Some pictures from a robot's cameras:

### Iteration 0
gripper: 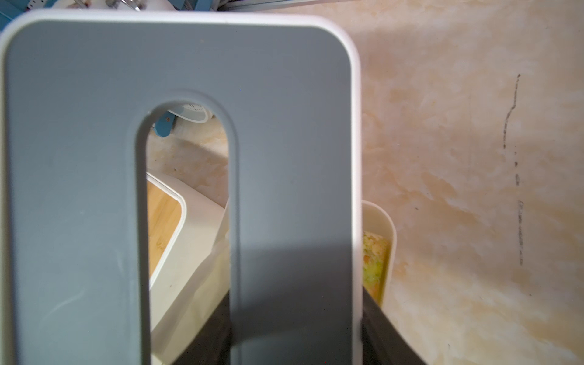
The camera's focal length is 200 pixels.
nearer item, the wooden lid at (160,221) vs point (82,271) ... Point (82,271)
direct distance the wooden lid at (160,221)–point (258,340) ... 16.3 centimetres

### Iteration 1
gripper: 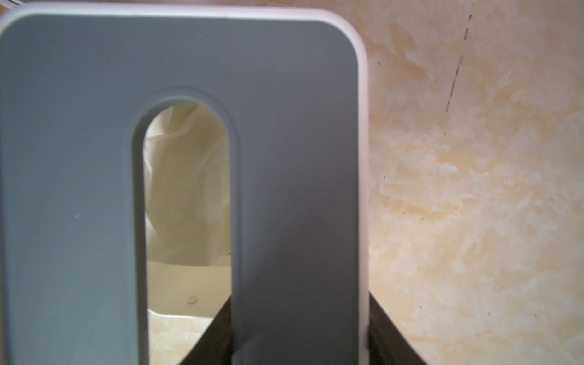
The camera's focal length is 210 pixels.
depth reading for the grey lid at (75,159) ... 6.8 centimetres

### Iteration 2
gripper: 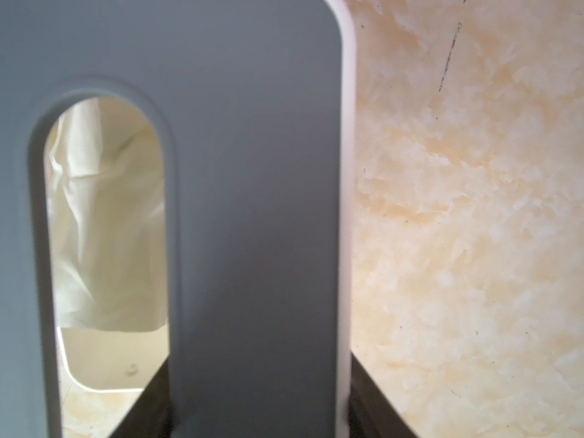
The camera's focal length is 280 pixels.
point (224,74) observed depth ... 6.0 centimetres
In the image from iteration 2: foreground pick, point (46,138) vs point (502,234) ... Point (46,138)

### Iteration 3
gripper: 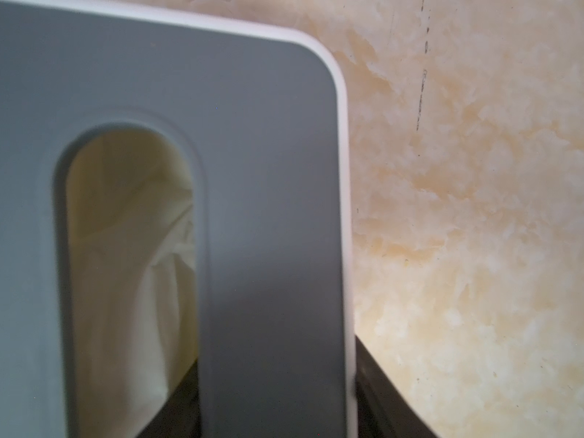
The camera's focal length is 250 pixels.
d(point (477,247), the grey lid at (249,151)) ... 21.1 centimetres
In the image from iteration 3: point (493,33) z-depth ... 19.6 centimetres
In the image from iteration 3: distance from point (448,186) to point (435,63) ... 8.5 centimetres
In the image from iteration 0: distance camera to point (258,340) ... 6.5 centimetres
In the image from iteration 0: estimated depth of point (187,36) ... 6.8 centimetres
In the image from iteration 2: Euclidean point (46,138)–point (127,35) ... 3.0 centimetres
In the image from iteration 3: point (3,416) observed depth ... 5.6 centimetres
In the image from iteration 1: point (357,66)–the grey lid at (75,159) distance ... 9.4 centimetres
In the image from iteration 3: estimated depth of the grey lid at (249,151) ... 6.4 centimetres
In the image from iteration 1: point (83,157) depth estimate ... 6.8 centimetres
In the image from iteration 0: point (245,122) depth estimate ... 6.7 centimetres
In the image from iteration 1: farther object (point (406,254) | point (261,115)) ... Point (406,254)
